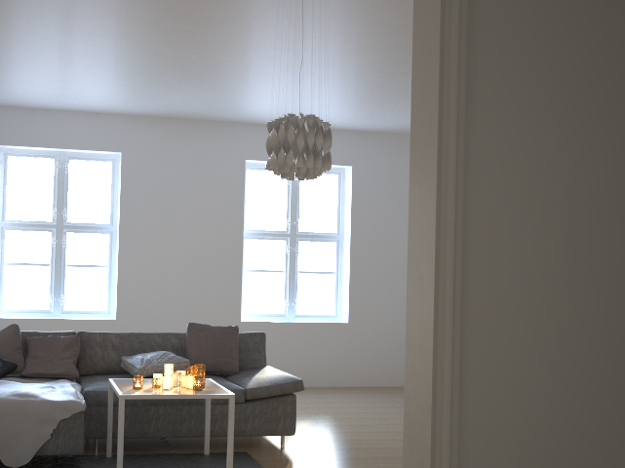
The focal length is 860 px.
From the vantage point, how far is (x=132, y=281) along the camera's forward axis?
8.73m

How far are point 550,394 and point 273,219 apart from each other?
7559 mm

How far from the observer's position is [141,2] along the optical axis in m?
5.03

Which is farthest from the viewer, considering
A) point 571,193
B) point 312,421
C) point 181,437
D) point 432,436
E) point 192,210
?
point 192,210

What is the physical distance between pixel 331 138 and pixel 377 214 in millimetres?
5041

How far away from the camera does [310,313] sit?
31.4 ft

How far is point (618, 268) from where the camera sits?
208 cm

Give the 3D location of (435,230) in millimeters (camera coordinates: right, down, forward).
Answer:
(270, -7, 1938)

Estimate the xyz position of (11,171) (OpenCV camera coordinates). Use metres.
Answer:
(-3.07, -0.64, 8.63)

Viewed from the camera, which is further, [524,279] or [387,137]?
[387,137]

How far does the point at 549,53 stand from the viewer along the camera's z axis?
2037 mm

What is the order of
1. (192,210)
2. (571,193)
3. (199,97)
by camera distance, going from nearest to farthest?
(571,193)
(199,97)
(192,210)

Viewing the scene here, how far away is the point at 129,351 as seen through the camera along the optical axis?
643 cm

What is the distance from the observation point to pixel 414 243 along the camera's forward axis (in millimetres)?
2035

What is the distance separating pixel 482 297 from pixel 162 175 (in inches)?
283

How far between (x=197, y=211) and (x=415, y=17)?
277 inches

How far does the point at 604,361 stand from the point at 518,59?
2.37 feet

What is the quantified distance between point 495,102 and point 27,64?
5418 mm

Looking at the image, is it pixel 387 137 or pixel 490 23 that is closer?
pixel 490 23

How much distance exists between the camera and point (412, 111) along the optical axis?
2.07m

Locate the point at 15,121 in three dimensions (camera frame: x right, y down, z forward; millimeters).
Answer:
(-2957, -1123, 8417)

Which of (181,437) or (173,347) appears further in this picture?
(173,347)

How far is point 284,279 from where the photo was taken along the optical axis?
950cm
